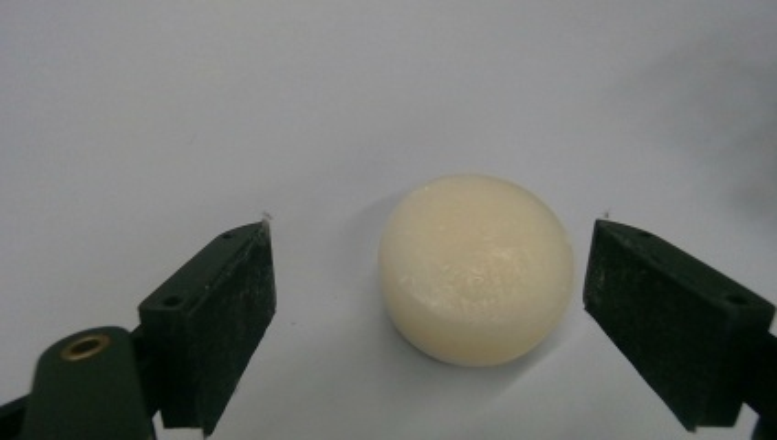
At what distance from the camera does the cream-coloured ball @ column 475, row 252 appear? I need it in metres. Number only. 0.127
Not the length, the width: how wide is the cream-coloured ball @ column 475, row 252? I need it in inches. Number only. 2.5
